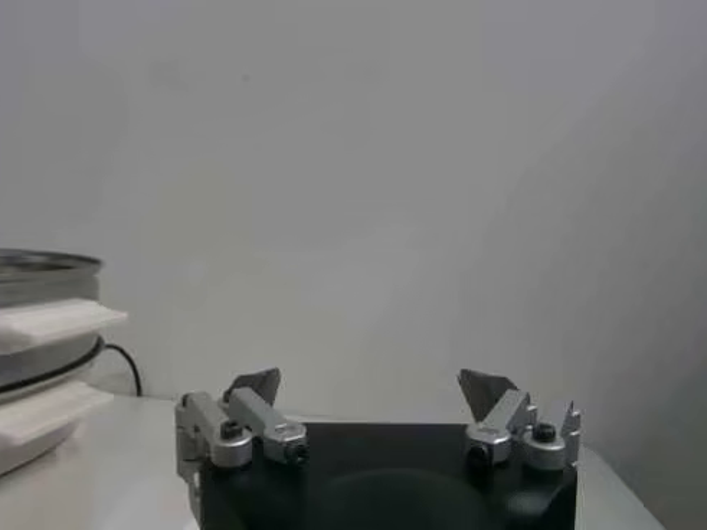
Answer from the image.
Query: the depth at the surface at (174, 26)? Answer in inches.
Result: 26.4
Query: Estimate depth: the surface at (71, 121). Answer in inches.
Result: 27.6
Query: Would the surface at (197, 331) be more than 60 inches from the camera in this shot? (Y/N)
Result: N
Query: What distance is the surface at (269, 228) from the camera at? Answer in inches.
Result: 26.7
